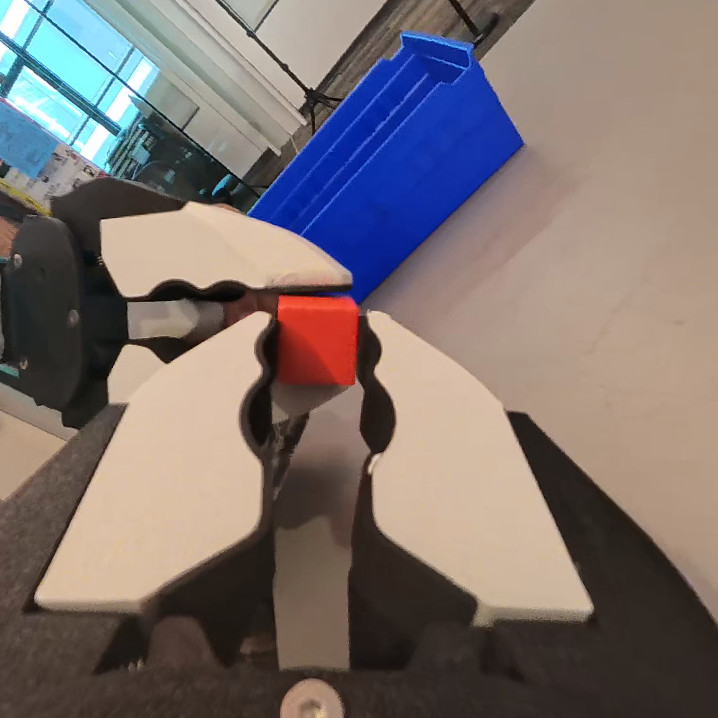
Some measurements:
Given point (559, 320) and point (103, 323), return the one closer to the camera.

Point (103, 323) sits closer.

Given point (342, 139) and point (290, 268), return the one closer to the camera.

Point (290, 268) sits closer.

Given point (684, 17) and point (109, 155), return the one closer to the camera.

Point (684, 17) sits closer.

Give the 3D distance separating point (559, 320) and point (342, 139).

It comes to 0.402 metres.

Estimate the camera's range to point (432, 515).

Approximately 0.076 metres.

